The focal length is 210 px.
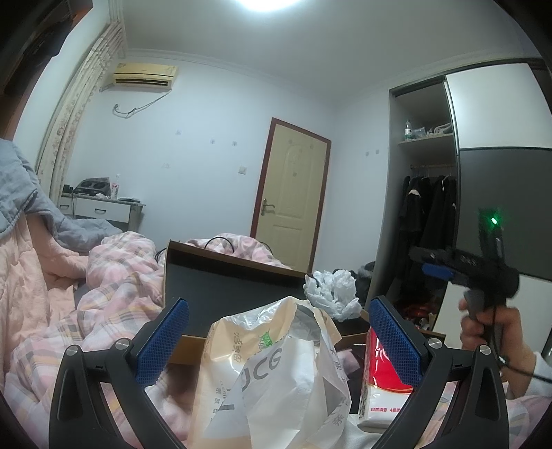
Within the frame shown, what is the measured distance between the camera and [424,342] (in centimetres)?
6.0

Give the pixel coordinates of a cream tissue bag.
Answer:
(272,373)

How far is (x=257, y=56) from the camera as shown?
178.3cm

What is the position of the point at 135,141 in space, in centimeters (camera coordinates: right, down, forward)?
(-135.1, -81.8, 160.6)

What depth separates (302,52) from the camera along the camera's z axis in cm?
163.6

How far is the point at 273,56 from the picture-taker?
1763mm

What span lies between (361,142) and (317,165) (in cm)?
61.1

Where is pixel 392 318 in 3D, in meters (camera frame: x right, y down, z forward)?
(0.055, 0.044, 0.082)

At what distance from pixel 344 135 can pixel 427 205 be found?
1.611m

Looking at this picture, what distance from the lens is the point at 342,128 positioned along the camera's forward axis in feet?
7.794

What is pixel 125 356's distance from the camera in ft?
0.179

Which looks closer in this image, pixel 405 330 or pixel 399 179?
pixel 405 330

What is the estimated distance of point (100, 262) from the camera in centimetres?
32.0

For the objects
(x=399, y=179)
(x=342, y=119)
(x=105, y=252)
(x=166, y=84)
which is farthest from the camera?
(x=342, y=119)

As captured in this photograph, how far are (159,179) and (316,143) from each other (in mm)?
1810

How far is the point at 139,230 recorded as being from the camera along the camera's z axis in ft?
5.574

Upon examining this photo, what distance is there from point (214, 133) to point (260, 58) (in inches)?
40.09

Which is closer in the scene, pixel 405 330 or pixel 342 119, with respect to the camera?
pixel 405 330
